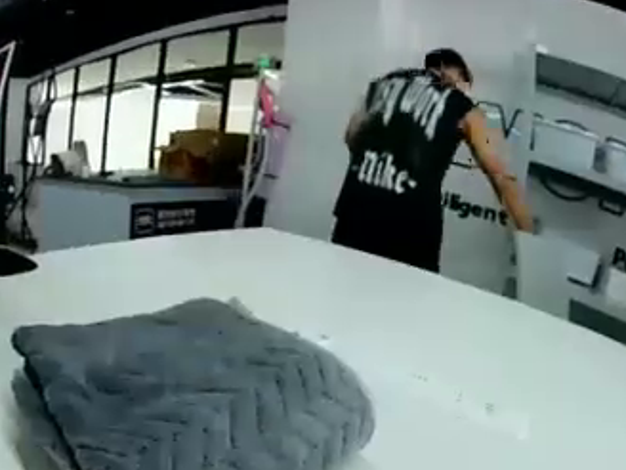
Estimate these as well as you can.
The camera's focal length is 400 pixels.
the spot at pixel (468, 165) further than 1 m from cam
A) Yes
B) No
A
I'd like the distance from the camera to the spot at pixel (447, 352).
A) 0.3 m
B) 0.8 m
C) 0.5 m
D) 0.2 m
C
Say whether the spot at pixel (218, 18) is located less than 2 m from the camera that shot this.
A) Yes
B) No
B
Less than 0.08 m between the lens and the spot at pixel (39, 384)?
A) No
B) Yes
A
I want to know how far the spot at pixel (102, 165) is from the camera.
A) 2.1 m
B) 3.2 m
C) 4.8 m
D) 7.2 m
C
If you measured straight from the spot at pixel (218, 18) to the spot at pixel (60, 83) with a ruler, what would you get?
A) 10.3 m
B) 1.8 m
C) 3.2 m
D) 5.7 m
C
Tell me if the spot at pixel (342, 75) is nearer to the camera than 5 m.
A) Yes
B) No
A
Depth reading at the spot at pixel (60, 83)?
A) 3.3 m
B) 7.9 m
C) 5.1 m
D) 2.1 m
C
